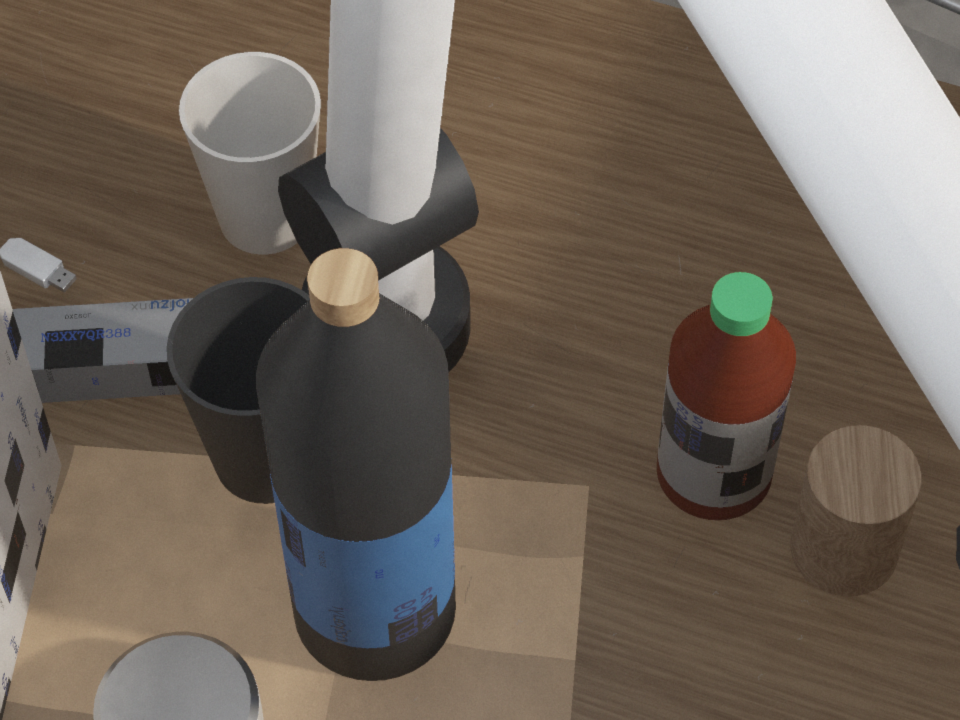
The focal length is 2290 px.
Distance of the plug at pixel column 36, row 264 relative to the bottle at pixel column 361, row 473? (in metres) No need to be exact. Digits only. 0.4
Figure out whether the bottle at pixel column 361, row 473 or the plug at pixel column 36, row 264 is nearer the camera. bottle
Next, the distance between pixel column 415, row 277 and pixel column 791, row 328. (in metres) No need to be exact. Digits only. 0.2
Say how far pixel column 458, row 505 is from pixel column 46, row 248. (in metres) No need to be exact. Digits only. 0.3
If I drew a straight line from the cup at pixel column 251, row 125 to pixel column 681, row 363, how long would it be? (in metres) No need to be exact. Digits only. 0.3
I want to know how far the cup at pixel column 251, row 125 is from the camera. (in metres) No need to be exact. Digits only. 1.4
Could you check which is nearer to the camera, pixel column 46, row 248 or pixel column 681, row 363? pixel column 681, row 363
